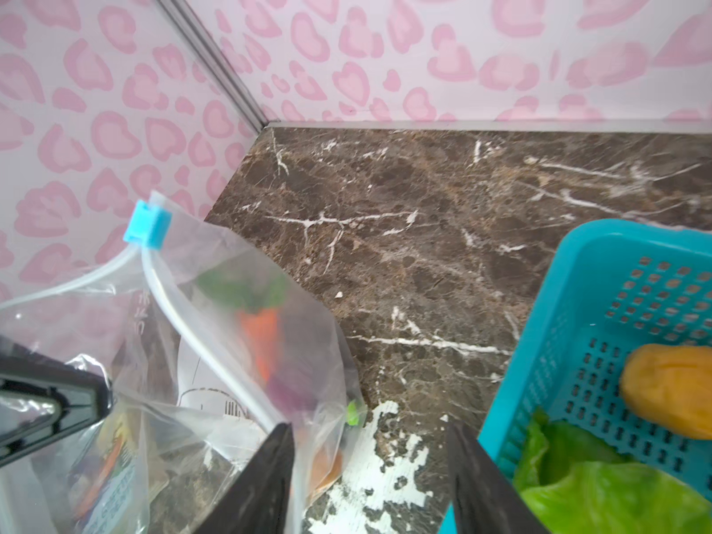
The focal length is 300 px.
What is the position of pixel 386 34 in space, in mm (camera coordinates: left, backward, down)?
(-44, -424, -309)

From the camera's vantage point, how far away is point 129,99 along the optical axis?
1.755ft

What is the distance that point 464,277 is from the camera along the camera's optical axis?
349 millimetres

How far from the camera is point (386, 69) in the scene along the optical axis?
18.45 inches

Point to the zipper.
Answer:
(200, 352)

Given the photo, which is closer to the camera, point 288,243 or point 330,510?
point 330,510

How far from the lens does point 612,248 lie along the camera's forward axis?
215 mm

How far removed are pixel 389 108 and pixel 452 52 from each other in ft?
0.48

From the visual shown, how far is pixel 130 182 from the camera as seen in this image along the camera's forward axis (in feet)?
1.85

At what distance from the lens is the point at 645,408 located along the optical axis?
0.21 meters

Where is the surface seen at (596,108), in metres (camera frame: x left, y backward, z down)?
(-0.311, -0.375, -0.191)

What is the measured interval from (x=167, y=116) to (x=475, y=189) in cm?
57.8

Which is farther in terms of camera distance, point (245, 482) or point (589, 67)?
point (589, 67)

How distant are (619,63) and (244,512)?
19.43 inches

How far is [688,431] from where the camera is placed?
0.20m

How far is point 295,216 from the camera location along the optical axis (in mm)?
512

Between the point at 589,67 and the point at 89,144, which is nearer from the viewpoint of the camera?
the point at 589,67

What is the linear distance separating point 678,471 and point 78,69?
2.750 feet
